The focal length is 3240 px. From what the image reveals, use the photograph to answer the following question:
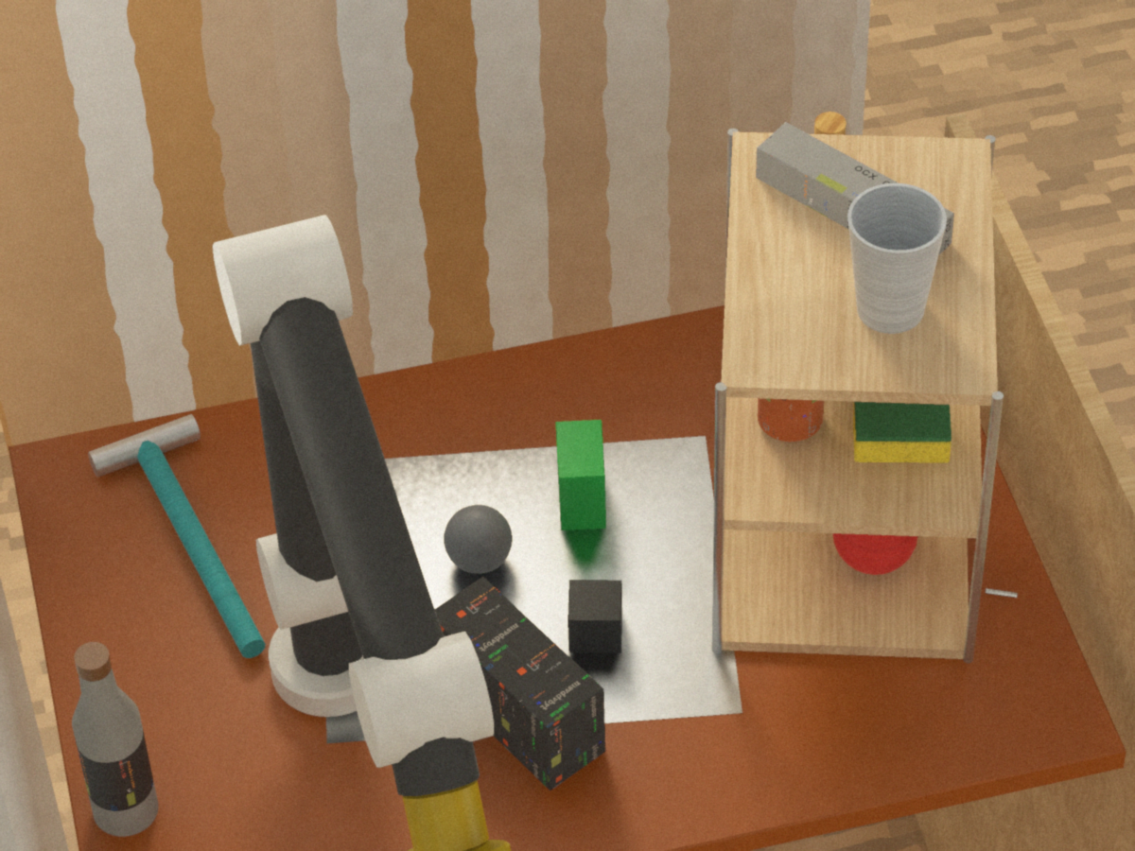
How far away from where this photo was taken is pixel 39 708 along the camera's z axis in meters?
4.158

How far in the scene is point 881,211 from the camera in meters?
2.802

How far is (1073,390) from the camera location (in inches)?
118.67

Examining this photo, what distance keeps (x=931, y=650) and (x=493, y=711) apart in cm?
42.0

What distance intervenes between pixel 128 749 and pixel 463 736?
436mm

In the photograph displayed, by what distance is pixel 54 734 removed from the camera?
4130 millimetres

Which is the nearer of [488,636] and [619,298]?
[488,636]

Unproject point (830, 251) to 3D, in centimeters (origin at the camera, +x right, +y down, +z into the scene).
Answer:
(23.5, -15.6, 289.3)

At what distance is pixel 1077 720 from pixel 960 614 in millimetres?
154

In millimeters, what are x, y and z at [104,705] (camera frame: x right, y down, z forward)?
(-403, 244, 2821)

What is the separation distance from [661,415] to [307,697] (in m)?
0.500

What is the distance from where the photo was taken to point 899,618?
307.0 cm

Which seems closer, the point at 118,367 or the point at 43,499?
the point at 43,499

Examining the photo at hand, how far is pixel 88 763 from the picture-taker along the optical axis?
2869mm

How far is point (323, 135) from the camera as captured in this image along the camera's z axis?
3.337 metres

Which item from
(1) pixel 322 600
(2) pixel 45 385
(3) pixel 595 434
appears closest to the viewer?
(1) pixel 322 600

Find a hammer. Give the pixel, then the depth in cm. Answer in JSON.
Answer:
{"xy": [183, 518], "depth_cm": 315.9}

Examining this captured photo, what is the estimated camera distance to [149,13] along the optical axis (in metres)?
3.163

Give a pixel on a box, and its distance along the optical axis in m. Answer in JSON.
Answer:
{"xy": [581, 475], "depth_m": 3.111}
